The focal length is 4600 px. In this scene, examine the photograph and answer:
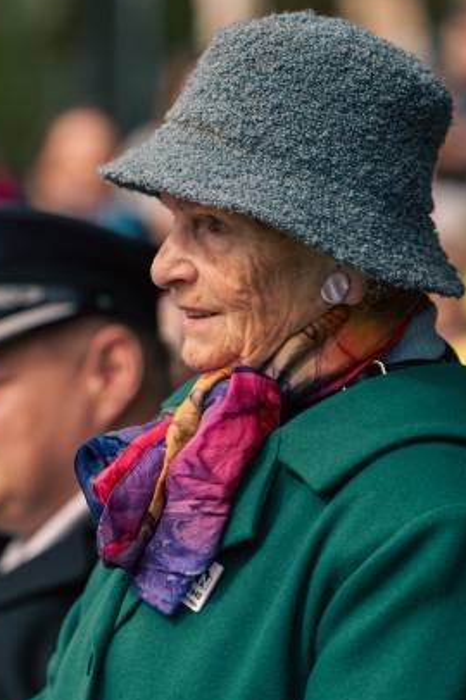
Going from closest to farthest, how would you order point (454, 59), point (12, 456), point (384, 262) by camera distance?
point (384, 262)
point (12, 456)
point (454, 59)

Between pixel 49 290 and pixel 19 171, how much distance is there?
146 feet

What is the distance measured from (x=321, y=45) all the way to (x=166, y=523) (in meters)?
0.53

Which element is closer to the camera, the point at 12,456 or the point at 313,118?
the point at 313,118

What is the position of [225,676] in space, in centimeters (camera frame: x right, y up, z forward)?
(-1, -33, 464)

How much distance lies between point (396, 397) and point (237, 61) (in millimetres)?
382

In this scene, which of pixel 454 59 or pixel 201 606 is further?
pixel 454 59

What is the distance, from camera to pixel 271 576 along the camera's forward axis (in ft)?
15.3

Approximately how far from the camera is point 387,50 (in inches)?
186

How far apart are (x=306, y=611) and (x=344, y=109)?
51 cm

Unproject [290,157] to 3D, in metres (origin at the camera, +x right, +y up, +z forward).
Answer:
(0.06, 0.19, 4.65)

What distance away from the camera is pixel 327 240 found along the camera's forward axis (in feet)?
15.1

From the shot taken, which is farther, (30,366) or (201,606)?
(30,366)

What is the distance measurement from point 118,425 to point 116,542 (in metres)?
1.93

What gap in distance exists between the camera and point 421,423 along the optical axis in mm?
4639

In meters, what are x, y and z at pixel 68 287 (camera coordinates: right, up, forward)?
(-0.24, 0.09, 6.82)

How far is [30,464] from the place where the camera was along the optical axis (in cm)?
659

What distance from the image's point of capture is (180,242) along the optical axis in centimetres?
493

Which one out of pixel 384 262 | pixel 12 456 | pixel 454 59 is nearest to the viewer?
pixel 384 262

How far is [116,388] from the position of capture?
6752mm

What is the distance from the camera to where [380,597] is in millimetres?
4438

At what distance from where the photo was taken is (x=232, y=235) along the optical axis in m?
4.85

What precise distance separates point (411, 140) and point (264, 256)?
0.67 ft
